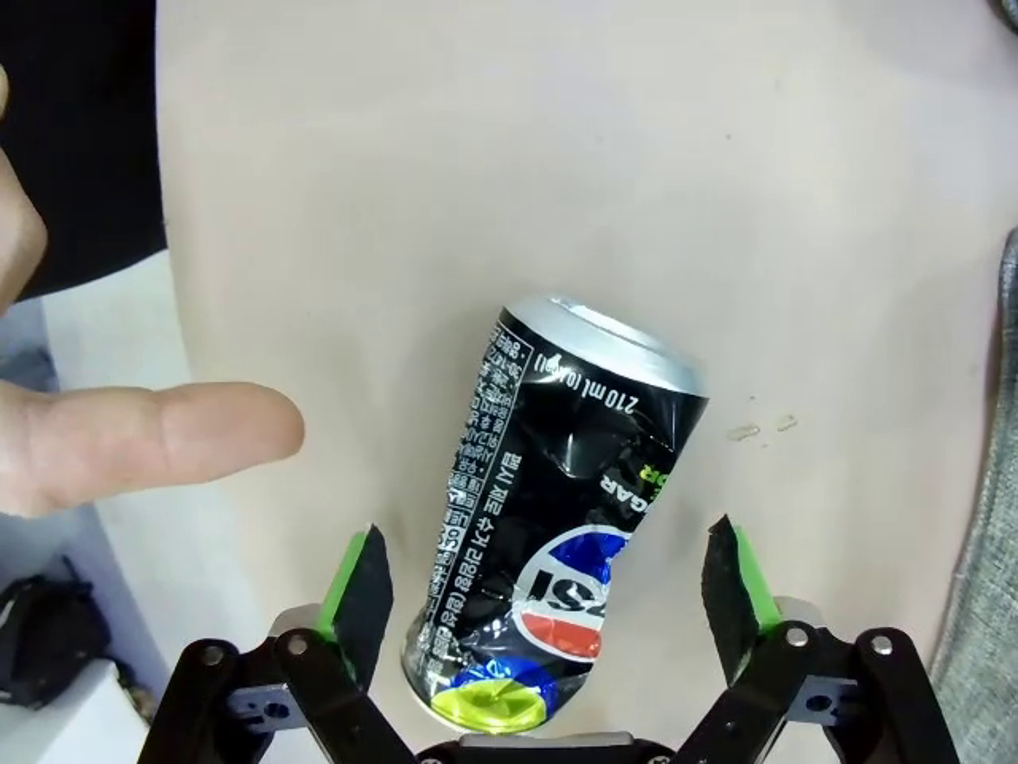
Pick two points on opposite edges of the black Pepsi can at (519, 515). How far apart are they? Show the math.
Physical size ≈ 4.1 cm
Edges: (448, 485), (615, 557)
Size in pixels = √((615 - 448)² + (557 - 485)²) = 182 px
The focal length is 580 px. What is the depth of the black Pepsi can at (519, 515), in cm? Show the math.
Distance from the camera = focal length × physical size / size in pixels = 580 × 4.1 / 182 = 13.1 cm
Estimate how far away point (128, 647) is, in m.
1.411
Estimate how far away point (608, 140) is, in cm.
14.2
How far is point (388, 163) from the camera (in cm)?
14.7
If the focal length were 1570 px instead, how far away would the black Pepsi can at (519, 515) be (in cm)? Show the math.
Distance from the camera = focal length × physical size / size in pixels = 1570 × 4.1 / 182 = 35.4 cm
